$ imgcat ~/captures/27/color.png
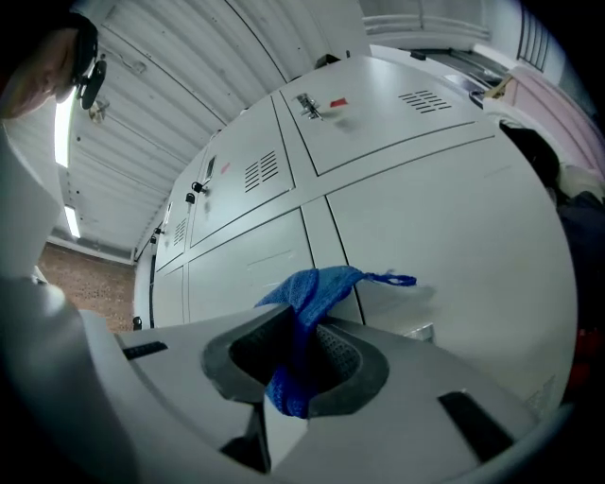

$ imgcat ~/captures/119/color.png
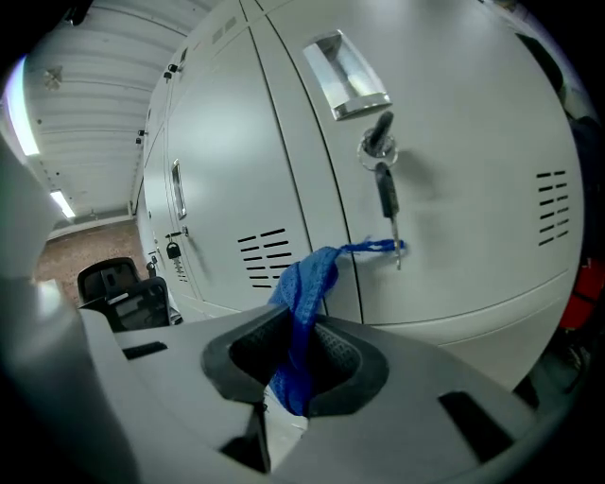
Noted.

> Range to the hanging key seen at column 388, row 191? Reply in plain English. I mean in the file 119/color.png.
About 5.6cm from the camera.
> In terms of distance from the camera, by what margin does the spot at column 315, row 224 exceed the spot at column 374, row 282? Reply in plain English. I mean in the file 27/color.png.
It's 4.0cm farther away.
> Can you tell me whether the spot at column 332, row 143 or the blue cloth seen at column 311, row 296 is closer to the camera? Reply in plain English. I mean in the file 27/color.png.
It's the blue cloth seen at column 311, row 296.
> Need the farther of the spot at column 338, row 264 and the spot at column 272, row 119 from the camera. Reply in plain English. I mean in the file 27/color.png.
The spot at column 272, row 119 is farther.
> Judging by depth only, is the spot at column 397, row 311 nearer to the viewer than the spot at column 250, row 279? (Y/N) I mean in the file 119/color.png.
Y
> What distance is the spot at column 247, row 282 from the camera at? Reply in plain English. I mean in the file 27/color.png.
It's roughly 17.0cm from the lens.
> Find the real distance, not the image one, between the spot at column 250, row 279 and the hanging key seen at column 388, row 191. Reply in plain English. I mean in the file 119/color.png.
I get 16.2cm.
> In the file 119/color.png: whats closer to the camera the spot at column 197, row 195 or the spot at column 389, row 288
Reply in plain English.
The spot at column 389, row 288 is nearer the lens.
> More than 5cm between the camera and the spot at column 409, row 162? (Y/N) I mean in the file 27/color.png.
Y
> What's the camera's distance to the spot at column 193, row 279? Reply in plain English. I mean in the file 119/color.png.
24.5cm or so.
